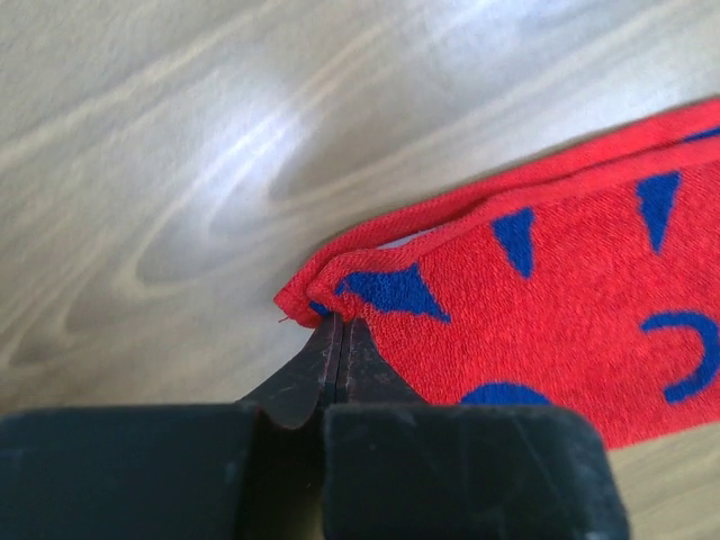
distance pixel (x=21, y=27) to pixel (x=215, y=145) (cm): 6.1
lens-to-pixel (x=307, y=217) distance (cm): 15.3
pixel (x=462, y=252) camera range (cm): 15.9
